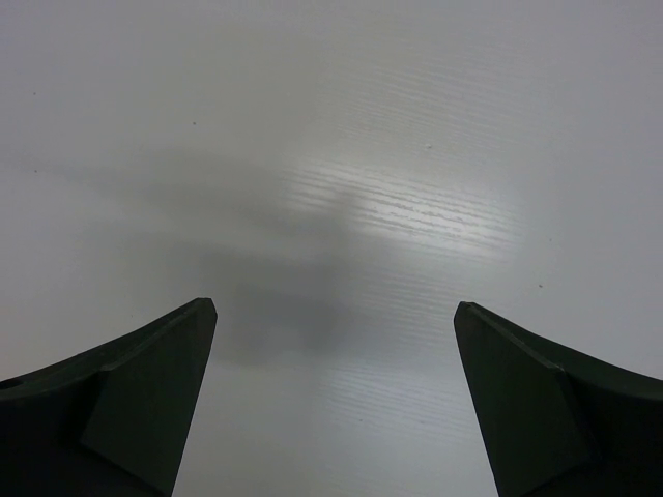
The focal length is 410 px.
Camera distance of the surface at [137, 452]? In centimeters, please. Digits only.
Answer:
9.4
Camera distance of the surface at [477, 428]? In centimeters, please. Digits only.
Answer:
28.3
Camera distance of the surface at [614, 143]? In centimeters, please. Digits only.
Answer:
26.2
Camera distance of the surface at [313, 333]? In centimeters, please. Digits only.
Answer:
27.6
Camera distance of the surface at [489, 401]? In centimeters, please. Digits only.
Answer:
11.7
Camera distance of the surface at [435, 382]? In centimeters, please. Digits only.
Answer:
28.0
what is distance between the surface at [614, 143] and the surface at [435, 382]
In centimeters, please. Digits only.
Answer:
19.7
